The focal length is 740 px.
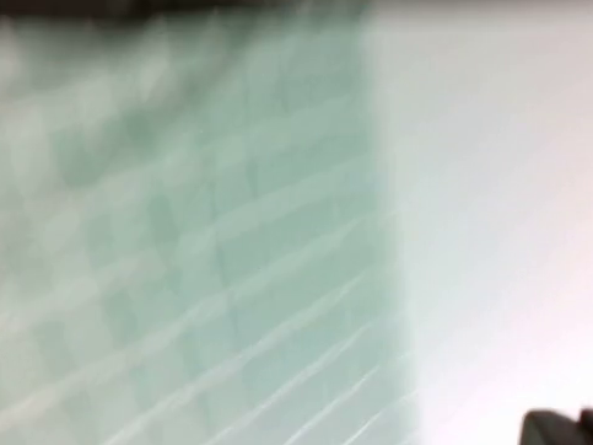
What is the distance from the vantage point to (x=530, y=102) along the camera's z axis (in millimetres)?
442

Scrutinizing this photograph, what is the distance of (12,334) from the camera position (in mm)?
335

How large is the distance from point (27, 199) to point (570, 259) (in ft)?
1.050

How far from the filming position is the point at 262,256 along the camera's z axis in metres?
0.481

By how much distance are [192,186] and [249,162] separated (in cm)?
5.2

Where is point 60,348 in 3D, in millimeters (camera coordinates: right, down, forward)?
(-115, 62, 358)

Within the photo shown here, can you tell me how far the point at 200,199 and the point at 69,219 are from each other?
3.62 inches

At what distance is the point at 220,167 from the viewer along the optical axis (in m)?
0.436

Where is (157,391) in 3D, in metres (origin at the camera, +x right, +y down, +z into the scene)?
(-0.080, 0.097, 0.420)

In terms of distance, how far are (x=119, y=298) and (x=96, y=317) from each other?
0.017 metres

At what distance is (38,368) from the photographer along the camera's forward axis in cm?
34.9

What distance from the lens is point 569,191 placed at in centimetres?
44.8

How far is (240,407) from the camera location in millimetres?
485

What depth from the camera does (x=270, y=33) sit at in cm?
45.9

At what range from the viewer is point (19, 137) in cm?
32.4

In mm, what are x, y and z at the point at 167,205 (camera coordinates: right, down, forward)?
(-71, -9, 404)

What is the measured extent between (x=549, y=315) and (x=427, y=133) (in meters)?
0.143

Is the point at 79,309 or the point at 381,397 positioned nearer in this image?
the point at 79,309

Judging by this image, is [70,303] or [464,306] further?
[464,306]

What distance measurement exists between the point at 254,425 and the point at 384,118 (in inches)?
9.00

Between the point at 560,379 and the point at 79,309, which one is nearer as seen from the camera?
the point at 79,309
